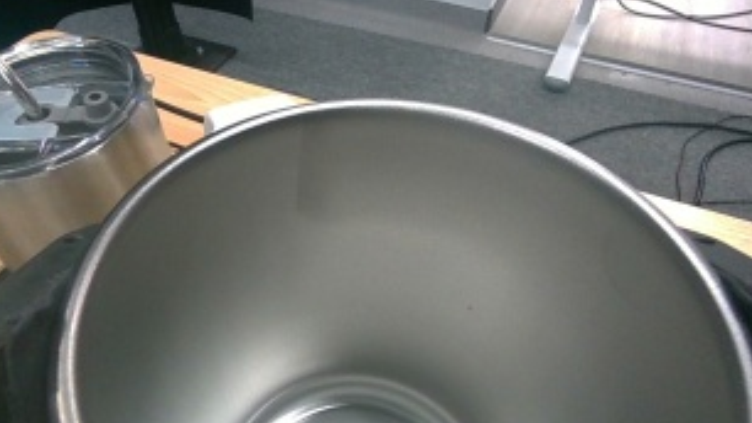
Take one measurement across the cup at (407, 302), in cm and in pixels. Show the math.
Real size: about 8.1 cm
Edge pixels: (67, 302), (728, 302)
Size in the image = 728 - 67 = 661 px
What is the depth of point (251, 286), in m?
0.098
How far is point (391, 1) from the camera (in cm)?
178.9
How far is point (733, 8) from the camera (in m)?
1.753
